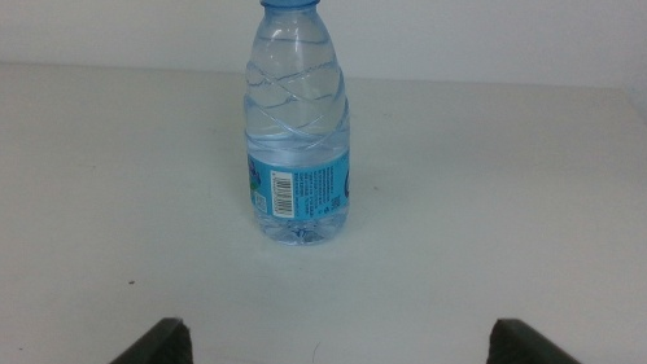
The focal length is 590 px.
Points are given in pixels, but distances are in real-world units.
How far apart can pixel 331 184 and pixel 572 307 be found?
159 mm

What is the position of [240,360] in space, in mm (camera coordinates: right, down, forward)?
(-44, 96, 310)

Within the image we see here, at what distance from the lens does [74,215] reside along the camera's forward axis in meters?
0.424

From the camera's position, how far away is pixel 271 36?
0.326m

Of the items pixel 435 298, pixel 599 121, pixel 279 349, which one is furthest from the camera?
pixel 599 121

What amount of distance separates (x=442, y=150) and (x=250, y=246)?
203 mm

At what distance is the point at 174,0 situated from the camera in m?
0.623

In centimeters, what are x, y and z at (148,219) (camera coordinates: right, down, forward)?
(-12.7, 2.7, 42.2)

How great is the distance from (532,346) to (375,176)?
374 mm

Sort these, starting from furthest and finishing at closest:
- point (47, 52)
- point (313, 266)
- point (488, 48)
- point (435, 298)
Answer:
point (47, 52) → point (488, 48) → point (313, 266) → point (435, 298)

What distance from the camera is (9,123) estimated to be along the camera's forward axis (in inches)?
21.61

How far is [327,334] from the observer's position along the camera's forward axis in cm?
32.6

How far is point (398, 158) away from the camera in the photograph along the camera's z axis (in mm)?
498

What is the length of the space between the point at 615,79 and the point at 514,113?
5.06 inches

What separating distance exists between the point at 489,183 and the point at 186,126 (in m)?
0.278

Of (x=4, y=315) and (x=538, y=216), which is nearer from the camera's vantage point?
(x=4, y=315)

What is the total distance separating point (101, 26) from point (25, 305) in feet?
1.296

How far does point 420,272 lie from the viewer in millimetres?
373

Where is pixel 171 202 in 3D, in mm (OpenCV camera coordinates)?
(-114, 16, 440)

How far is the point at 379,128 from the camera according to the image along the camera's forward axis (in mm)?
545

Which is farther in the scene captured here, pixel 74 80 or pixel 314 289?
pixel 74 80

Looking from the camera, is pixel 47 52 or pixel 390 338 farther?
pixel 47 52

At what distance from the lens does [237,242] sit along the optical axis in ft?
1.309
